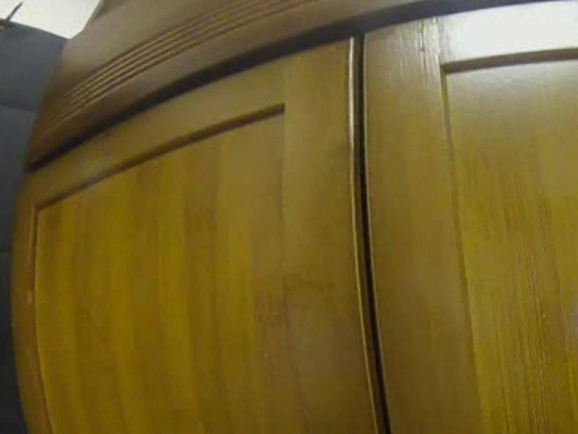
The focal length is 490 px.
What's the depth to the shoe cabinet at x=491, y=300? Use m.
about 0.146 meters
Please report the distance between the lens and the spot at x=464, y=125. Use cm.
about 16.5 centimeters
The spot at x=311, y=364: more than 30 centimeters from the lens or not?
no
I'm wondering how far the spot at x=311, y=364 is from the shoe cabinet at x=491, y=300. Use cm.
about 7.4 centimeters
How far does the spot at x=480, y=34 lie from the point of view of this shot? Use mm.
about 172 millimeters
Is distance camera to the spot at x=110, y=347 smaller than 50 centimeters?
yes
